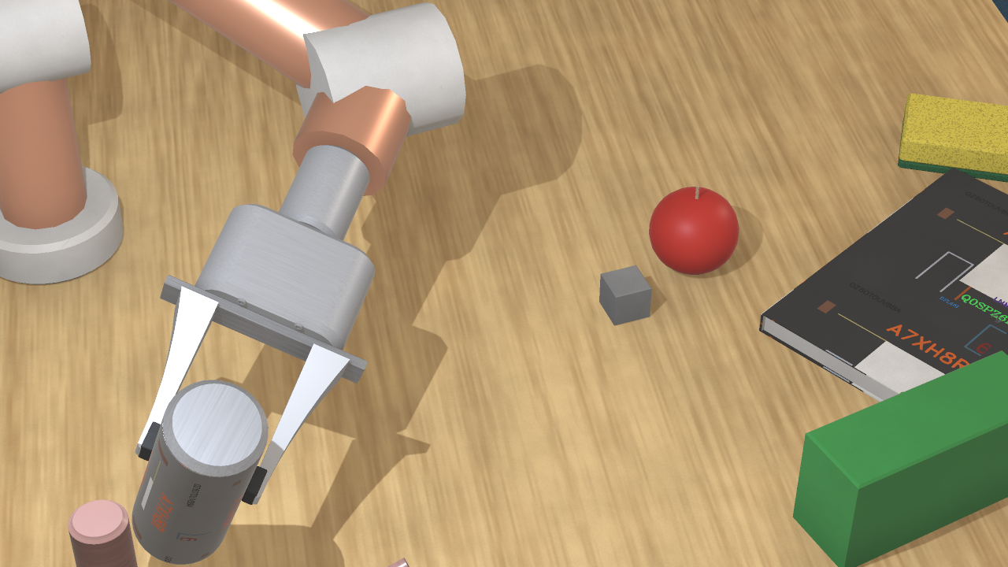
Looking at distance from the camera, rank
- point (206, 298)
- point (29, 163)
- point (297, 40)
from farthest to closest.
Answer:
point (29, 163) → point (297, 40) → point (206, 298)

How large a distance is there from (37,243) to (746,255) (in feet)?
1.596

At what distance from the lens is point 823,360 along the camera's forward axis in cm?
122.9

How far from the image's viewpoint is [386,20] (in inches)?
44.71

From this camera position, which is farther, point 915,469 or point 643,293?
point 643,293

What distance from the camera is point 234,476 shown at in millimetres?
938

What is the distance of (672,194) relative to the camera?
1285mm

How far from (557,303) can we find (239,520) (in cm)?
27.8

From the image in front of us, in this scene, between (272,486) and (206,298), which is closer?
(206,298)

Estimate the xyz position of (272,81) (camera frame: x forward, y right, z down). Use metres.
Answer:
(1.479, -0.182, -0.159)

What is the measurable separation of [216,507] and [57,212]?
0.382m

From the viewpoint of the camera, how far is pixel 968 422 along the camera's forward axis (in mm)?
1089

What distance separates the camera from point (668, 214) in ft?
4.175

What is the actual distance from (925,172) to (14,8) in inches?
25.99

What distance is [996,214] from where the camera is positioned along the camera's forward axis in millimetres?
1329

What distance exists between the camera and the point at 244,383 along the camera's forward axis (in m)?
1.217

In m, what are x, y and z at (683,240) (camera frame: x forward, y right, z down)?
(1.266, 0.120, -0.029)
